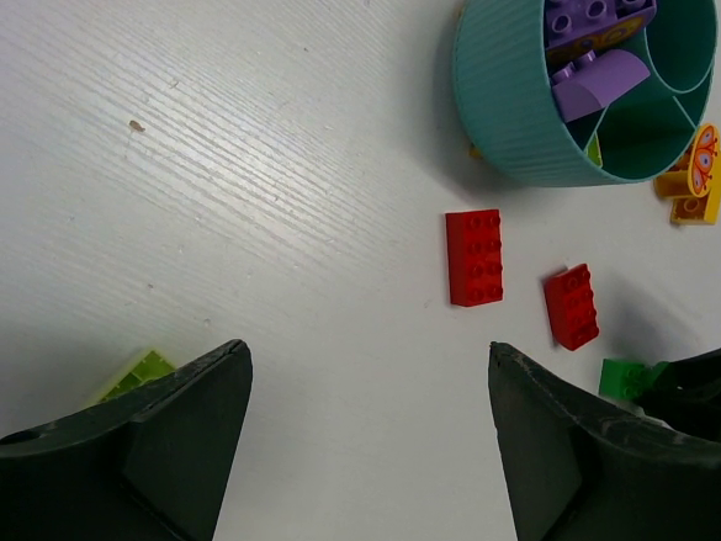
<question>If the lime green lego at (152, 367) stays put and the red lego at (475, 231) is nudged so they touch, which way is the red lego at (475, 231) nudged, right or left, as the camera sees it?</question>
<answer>left</answer>
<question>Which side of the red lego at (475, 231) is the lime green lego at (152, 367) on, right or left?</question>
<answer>left</answer>
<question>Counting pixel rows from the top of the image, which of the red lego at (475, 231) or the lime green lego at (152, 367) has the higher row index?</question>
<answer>the lime green lego</answer>
